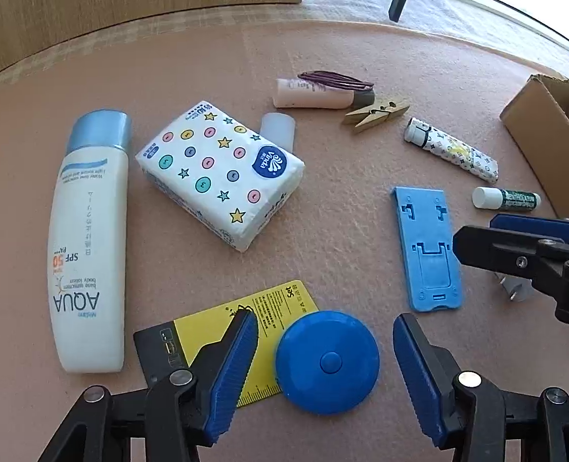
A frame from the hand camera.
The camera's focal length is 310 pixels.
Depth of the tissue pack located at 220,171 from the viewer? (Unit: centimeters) 14.7
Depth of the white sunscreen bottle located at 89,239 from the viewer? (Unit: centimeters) 12.8
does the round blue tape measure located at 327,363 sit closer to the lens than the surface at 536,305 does Yes.
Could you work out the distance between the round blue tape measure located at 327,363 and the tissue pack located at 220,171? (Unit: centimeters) 10.2
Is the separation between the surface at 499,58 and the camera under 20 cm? No.
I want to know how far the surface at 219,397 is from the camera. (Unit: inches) 2.9
